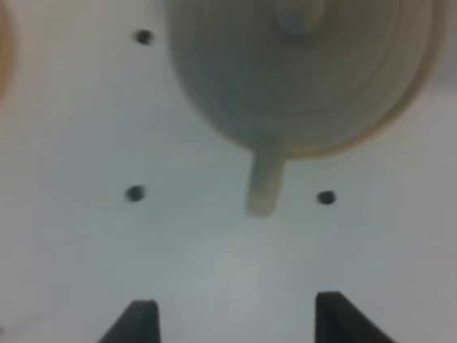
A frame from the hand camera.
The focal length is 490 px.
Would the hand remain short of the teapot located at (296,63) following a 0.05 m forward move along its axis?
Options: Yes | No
Yes
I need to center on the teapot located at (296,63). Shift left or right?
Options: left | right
right
